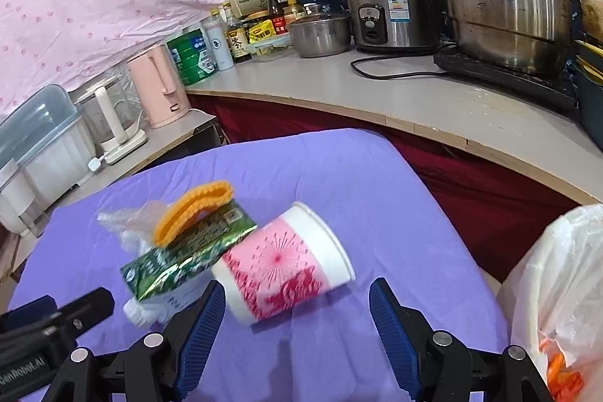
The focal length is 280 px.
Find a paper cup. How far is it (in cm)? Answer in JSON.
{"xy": [291, 259], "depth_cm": 17.8}
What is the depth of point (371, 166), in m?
0.314
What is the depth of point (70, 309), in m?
0.099
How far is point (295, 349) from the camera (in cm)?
17.6
